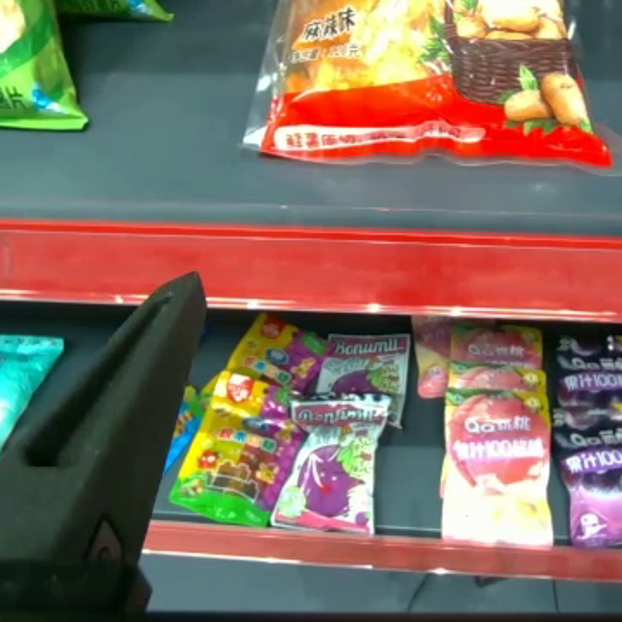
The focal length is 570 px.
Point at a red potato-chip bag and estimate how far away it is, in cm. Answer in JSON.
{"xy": [403, 78], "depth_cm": 27.4}
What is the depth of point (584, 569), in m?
0.59
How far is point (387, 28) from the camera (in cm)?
27.0
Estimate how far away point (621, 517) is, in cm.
57.9
